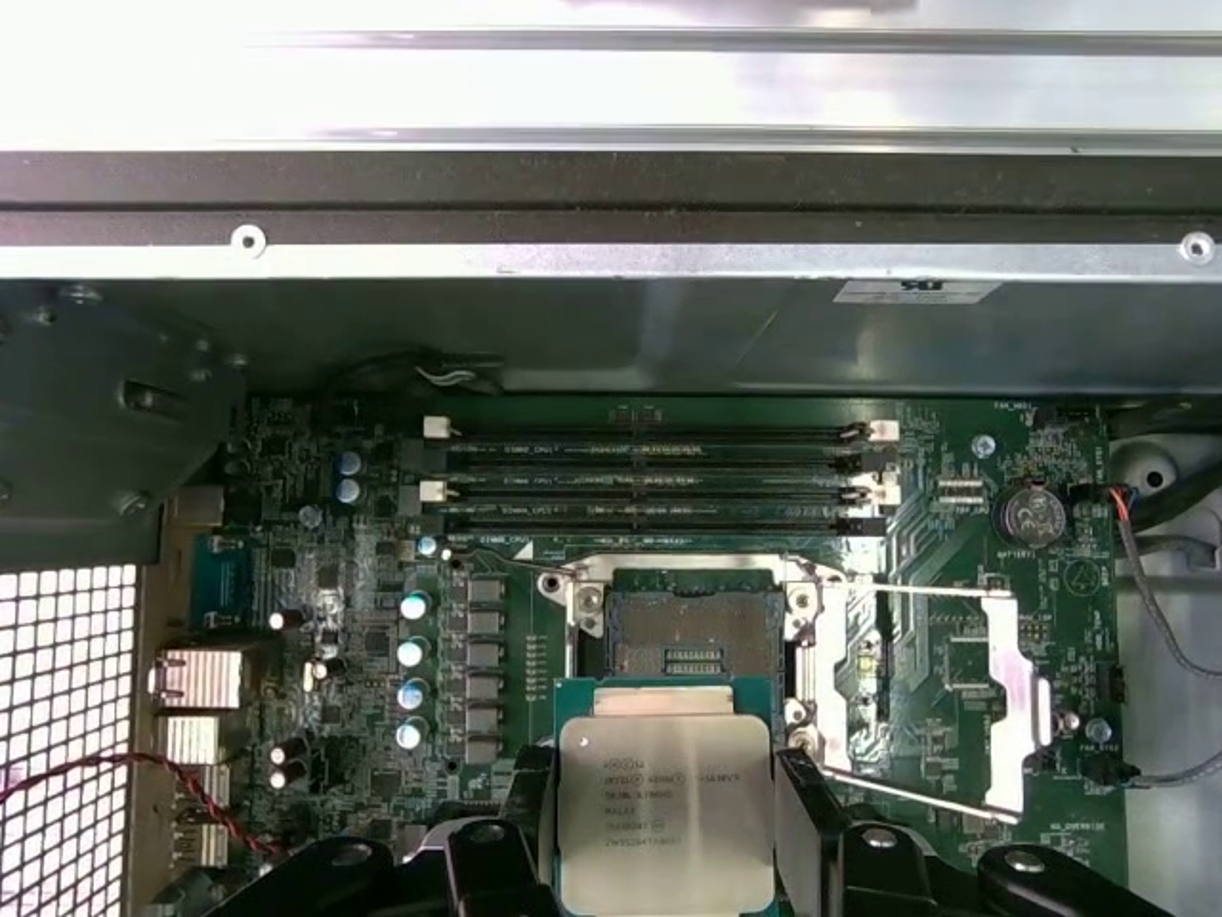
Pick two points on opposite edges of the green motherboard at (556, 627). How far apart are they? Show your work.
True span ≈ 30.5 cm
Edge pixels: (194, 618), (1116, 643)
Span in the image = √((1116 - 194)² + (643 - 618)²) = 922 px
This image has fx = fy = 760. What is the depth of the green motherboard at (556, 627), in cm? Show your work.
Distance from the camera = focal length · true span / span in the image = 760 · 30.5 / 922 = 25.1 cm
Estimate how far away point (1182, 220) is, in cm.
10.9
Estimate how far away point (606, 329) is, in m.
0.186
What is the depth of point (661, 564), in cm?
25.2
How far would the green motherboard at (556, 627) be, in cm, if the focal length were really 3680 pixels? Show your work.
Distance from the camera = focal length · true span / span in the image = 3680 · 30.5 / 922 = 121.7 cm
